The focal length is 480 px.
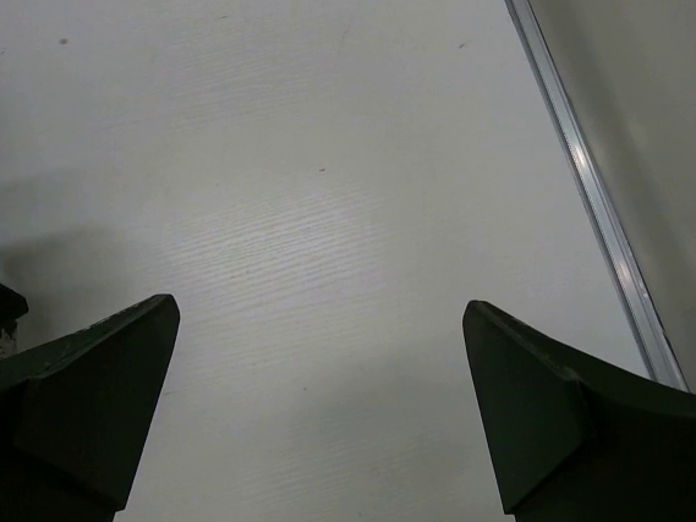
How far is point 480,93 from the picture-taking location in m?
0.396

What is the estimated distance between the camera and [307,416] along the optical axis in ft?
1.144

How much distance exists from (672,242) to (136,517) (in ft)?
1.449

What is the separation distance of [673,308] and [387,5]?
1.115 ft

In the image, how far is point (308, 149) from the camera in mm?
391

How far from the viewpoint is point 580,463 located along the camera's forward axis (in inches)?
3.15

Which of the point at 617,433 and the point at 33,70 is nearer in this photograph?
the point at 617,433

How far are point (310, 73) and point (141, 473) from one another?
13.44 inches

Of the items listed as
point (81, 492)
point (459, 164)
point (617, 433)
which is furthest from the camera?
point (459, 164)

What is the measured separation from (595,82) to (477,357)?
345mm

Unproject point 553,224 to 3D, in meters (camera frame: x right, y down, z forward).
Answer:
(0.159, -0.029, 0.371)

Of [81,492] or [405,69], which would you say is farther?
[405,69]

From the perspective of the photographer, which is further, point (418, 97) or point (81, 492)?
point (418, 97)

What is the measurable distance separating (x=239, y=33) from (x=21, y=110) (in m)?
0.202

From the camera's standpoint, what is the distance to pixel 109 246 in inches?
14.97

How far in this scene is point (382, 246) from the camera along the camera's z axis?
0.372 m

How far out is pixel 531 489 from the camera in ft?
0.326

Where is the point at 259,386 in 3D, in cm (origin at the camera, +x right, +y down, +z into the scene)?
(-6.5, 9.3, 35.4)

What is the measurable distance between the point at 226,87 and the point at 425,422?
31.4 cm

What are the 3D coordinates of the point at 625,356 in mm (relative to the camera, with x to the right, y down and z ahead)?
(202, 69, 350)

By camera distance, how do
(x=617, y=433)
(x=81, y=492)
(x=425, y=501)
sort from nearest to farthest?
(x=617, y=433) → (x=81, y=492) → (x=425, y=501)

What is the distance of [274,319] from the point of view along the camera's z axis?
36.4cm

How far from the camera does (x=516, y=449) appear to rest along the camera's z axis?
0.108m
